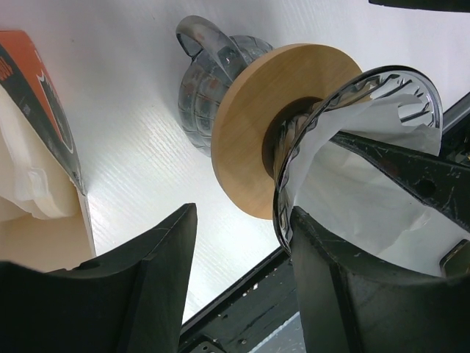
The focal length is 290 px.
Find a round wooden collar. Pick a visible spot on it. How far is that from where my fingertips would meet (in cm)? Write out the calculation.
Where the fingertips would meet: at (240, 214), depth ≈ 14.9 cm
Round wooden collar: at (294, 73), depth ≈ 16.4 cm
Ahead = object depth − fingertip depth = 16.4 − 14.9 = 1.5 cm
Right of the fingertips ≈ 3.1 cm
Down from the fingertips ≈ -7.9 cm
Straight-line distance = √(ahead² + right² + down²) = √(1.5² + 3.1² + (-7.9)²) = 8.6 cm
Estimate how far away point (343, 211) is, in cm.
16.8
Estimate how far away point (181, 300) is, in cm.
11.6
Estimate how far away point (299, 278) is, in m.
0.119
